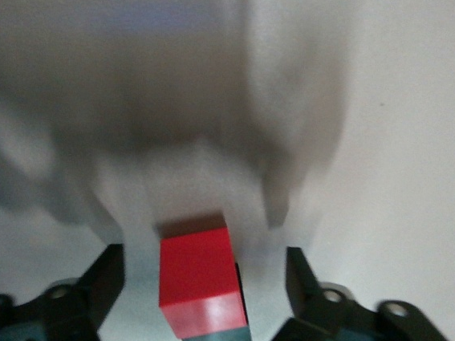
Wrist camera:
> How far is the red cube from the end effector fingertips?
~40 mm
